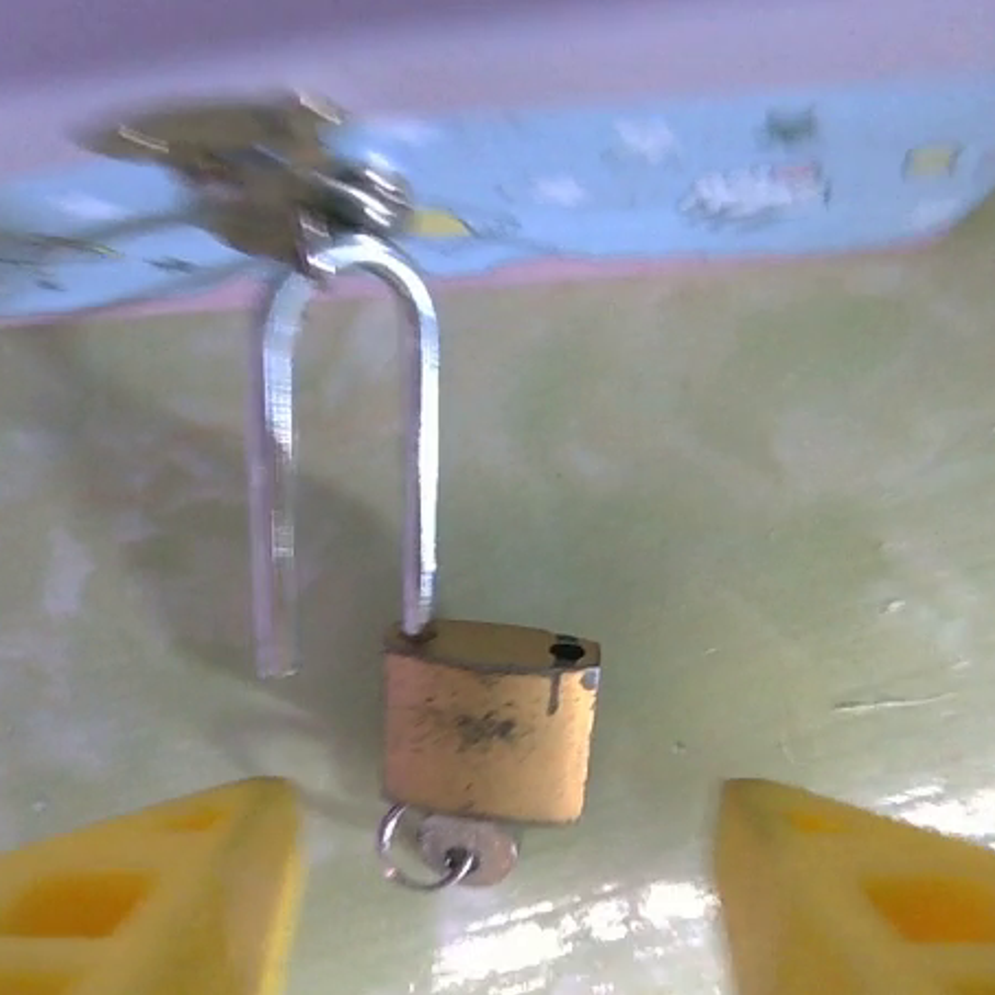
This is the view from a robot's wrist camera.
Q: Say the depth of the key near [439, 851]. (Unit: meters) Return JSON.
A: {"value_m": 0.134}
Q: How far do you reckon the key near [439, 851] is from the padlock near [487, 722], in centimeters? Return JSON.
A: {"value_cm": 3.0}
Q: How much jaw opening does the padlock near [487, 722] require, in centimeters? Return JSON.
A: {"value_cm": 2.9}
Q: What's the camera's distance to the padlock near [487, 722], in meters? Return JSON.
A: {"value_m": 0.117}
